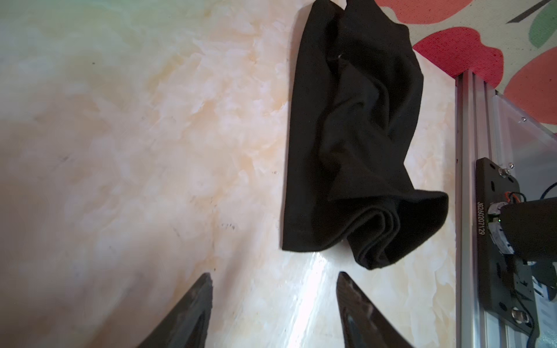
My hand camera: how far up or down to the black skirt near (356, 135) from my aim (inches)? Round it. 1in up.
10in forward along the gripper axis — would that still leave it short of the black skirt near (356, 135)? Nope.
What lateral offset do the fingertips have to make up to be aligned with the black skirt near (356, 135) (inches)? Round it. 3in right.
